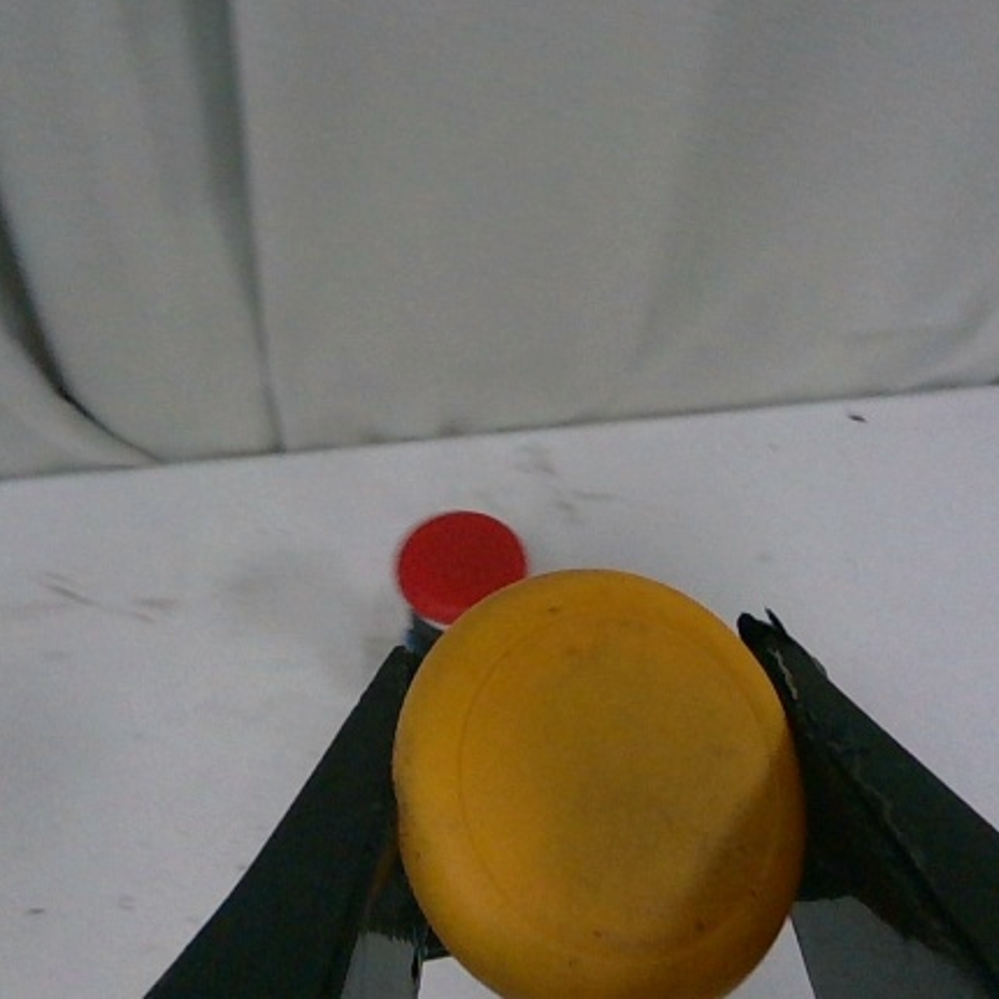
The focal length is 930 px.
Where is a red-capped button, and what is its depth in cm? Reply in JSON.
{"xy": [463, 556], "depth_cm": 26.2}
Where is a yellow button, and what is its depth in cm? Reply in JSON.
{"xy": [598, 784], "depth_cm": 7.6}
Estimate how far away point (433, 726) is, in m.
0.08
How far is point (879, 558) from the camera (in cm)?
35.7
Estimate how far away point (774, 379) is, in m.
0.39
